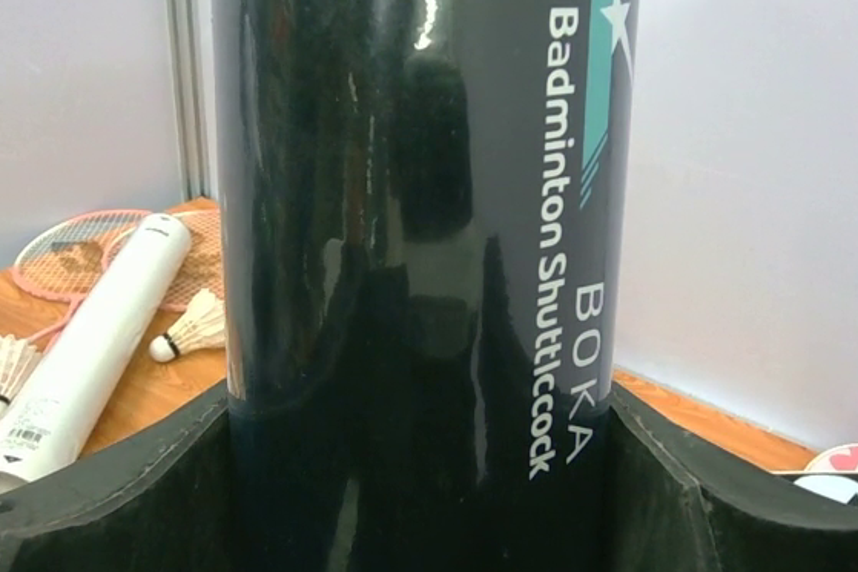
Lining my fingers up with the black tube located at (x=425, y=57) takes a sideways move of 0.007m right.
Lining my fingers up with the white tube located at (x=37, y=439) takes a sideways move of 0.280m left.
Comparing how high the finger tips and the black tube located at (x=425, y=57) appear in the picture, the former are lower.
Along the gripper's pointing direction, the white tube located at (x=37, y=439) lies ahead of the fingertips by 0.155m.
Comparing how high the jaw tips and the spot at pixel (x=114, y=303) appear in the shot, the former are lower.
